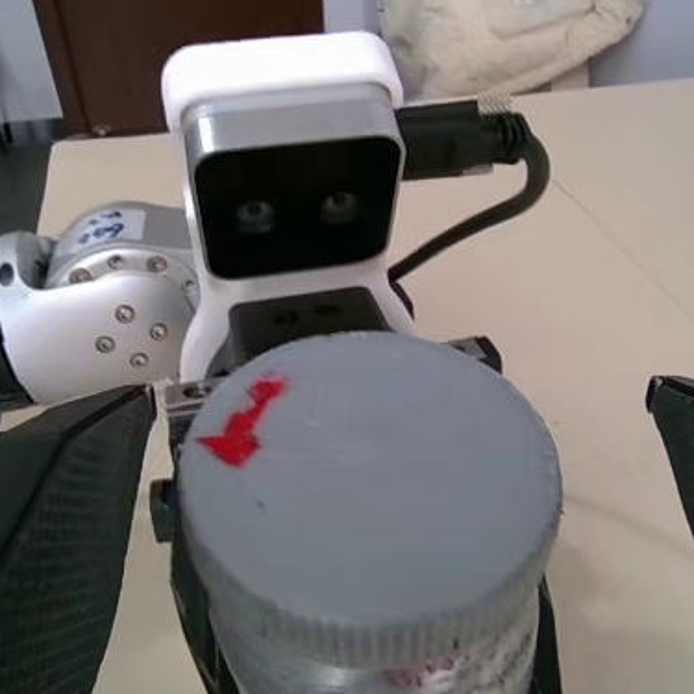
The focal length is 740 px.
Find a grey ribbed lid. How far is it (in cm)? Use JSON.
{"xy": [382, 535], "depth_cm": 7.7}
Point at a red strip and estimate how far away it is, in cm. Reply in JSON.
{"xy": [237, 443], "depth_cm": 8.8}
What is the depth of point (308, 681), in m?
0.08
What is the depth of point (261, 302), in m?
0.16
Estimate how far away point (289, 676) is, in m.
0.08
